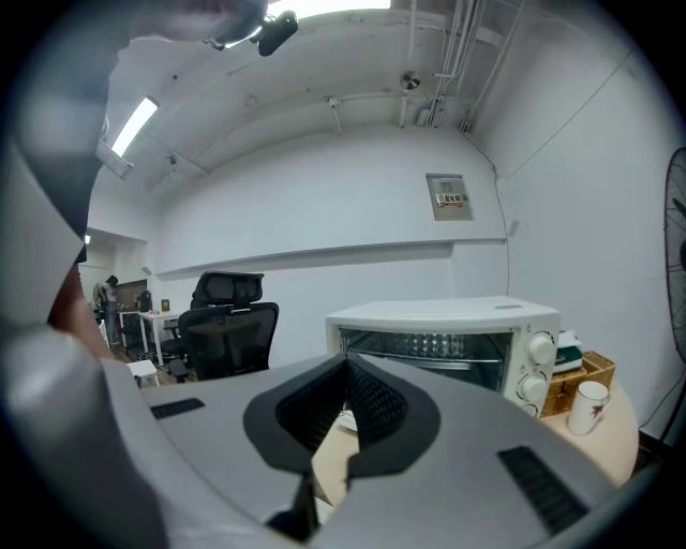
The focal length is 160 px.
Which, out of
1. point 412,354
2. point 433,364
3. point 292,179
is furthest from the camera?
point 292,179

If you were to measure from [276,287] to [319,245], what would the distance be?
0.721 meters

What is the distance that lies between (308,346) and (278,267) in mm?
952

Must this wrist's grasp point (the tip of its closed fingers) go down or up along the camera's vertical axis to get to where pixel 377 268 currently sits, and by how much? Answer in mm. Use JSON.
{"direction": "up", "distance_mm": 106}

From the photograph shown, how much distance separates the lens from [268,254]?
1.685 m

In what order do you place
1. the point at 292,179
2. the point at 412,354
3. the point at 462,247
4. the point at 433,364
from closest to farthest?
the point at 433,364, the point at 412,354, the point at 462,247, the point at 292,179

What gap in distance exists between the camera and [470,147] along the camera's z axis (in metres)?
1.410

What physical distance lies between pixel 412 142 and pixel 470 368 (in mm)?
2219

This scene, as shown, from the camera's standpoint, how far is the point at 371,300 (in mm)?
1596

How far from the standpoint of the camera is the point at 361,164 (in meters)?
1.589

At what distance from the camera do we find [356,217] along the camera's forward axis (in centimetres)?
155.6

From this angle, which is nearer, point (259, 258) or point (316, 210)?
point (316, 210)

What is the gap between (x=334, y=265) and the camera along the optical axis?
5.487 feet

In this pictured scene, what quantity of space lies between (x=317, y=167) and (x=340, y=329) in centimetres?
191.7

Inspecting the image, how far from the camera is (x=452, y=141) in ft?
4.754

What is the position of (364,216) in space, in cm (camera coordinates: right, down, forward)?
(19.3, -57.3, 154.4)

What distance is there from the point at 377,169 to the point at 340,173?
41.1 centimetres

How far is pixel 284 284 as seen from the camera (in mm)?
1744

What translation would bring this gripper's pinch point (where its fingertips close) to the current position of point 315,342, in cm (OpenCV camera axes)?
(-31.6, 69.0, 154.8)

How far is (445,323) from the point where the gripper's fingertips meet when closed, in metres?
0.203

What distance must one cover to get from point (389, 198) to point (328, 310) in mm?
1306

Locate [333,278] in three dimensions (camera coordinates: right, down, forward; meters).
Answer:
(-0.121, 0.046, 1.666)

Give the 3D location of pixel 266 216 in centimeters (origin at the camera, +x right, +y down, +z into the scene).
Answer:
(-92.2, -67.3, 171.6)

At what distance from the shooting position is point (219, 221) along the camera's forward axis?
183.9cm

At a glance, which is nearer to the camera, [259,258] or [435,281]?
[435,281]

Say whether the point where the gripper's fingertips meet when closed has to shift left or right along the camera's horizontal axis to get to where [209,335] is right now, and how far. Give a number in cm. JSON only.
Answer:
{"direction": "left", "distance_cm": 59.3}

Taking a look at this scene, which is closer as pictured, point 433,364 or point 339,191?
point 433,364
